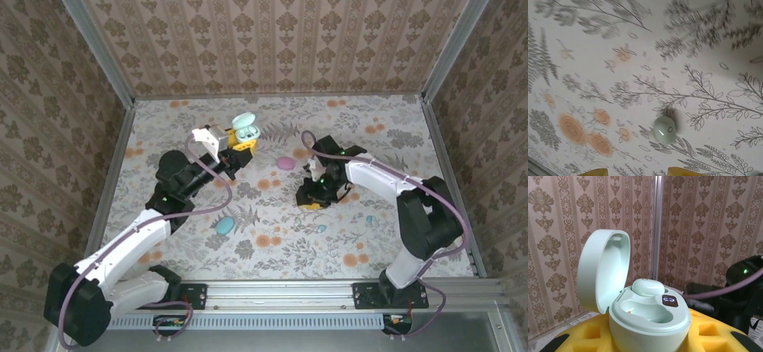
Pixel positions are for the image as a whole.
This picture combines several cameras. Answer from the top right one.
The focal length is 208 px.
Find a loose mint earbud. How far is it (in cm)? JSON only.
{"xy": [665, 129], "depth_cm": 14.5}
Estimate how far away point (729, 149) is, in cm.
14.0
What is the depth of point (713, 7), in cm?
10.8
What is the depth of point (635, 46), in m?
0.142
